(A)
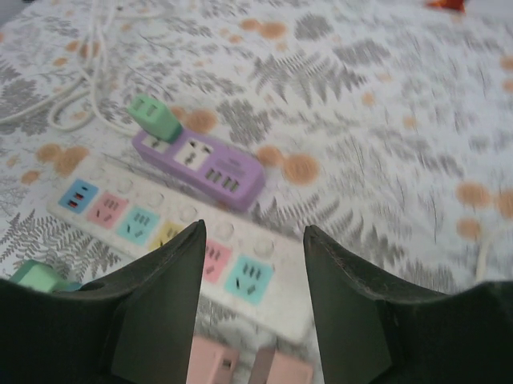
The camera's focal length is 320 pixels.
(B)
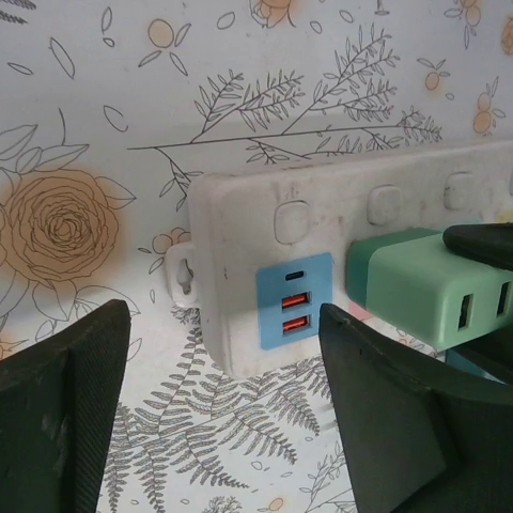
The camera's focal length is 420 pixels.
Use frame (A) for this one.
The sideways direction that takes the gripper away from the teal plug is right.
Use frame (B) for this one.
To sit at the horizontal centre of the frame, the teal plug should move left.
